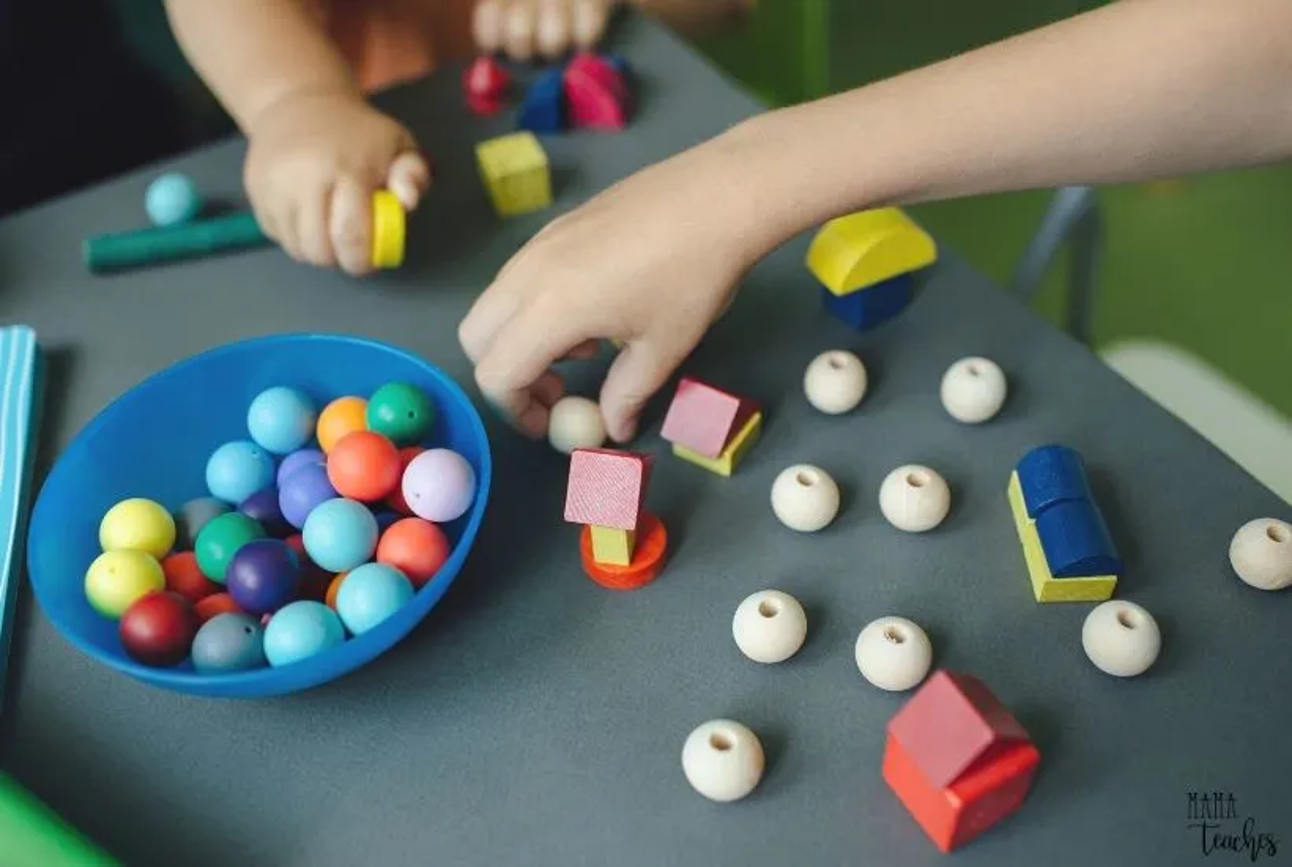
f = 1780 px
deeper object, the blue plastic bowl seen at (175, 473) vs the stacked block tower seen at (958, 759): the blue plastic bowl
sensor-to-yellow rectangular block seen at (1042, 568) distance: 53.4 centimetres
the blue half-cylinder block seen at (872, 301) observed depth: 61.4 centimetres
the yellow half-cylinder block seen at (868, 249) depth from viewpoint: 59.9 centimetres
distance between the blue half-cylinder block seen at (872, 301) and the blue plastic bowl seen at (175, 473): 24.2 centimetres
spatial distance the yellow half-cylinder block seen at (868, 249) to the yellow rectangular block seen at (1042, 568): 12.9 centimetres
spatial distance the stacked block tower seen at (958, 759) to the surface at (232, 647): 21.1 centimetres
